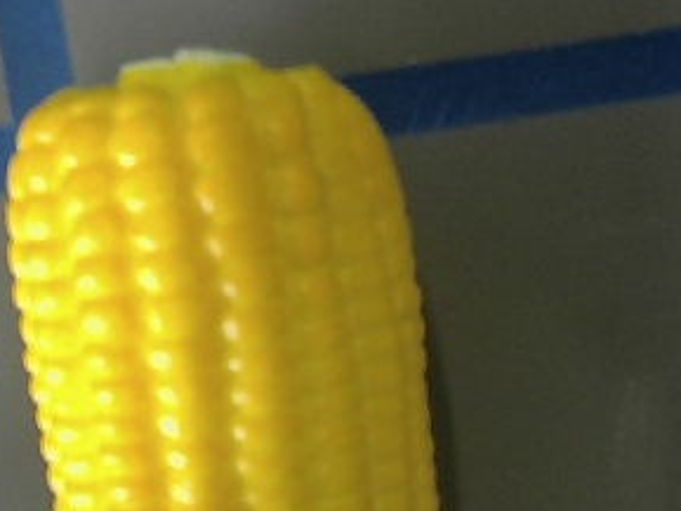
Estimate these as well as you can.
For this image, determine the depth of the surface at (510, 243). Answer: 16.8 centimetres.
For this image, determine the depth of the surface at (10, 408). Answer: 16.4 centimetres.
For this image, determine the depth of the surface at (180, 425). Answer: 11.9 centimetres.
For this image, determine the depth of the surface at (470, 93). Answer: 16.6 centimetres.
